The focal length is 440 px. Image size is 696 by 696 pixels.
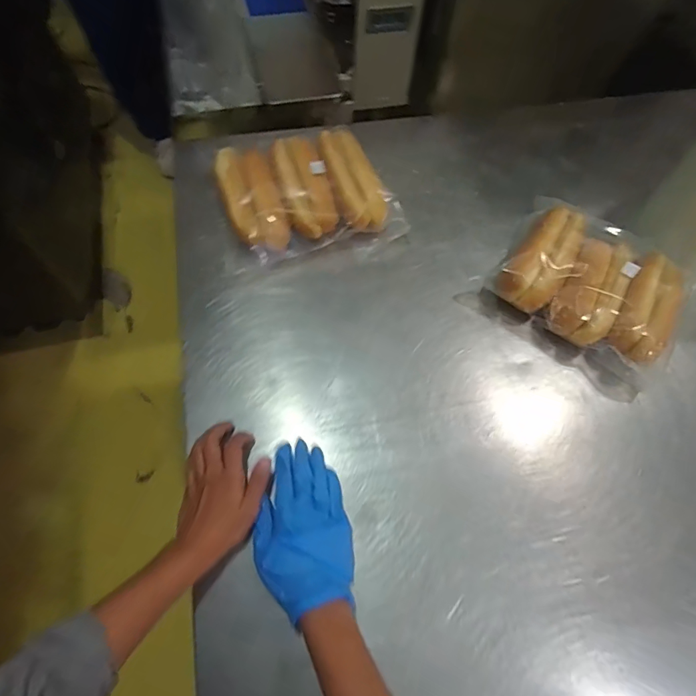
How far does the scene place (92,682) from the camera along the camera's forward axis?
1.055ft

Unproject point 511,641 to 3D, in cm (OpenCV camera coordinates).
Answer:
(16.2, 29.0, 43.4)

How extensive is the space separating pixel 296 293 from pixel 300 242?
0.073 meters

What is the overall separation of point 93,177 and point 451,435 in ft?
5.954

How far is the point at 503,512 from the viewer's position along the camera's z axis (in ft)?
1.580

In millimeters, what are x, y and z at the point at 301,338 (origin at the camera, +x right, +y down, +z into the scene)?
(-62, -12, 587)

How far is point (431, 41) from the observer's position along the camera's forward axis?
938 millimetres

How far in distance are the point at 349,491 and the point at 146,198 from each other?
173.0cm

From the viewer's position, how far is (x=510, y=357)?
570 millimetres

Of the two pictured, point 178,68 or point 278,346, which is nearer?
point 278,346

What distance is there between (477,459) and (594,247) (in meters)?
0.338

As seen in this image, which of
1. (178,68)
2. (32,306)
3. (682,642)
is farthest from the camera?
(32,306)

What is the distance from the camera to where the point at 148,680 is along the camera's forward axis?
1119mm

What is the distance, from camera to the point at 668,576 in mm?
470

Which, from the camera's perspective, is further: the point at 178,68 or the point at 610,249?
the point at 178,68

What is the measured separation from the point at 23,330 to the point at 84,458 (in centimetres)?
47.3

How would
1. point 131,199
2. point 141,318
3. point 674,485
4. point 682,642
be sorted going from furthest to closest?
point 131,199
point 141,318
point 674,485
point 682,642

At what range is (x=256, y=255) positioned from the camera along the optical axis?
0.604 metres

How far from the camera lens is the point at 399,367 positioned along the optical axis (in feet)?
1.858

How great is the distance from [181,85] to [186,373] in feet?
2.154

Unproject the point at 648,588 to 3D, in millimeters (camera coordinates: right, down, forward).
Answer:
(316, 254, 463)

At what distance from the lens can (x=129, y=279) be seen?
1.761 meters

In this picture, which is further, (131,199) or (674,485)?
(131,199)
